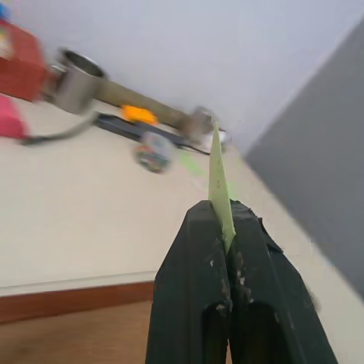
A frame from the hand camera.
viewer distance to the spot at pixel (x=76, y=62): 473 millimetres
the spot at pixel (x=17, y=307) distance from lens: 201 millimetres
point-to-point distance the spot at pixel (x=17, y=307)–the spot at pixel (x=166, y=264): 184 millimetres
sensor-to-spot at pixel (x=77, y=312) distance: 224 millimetres
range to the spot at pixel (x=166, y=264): 67 millimetres
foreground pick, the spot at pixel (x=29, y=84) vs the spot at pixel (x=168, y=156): the spot at pixel (x=29, y=84)
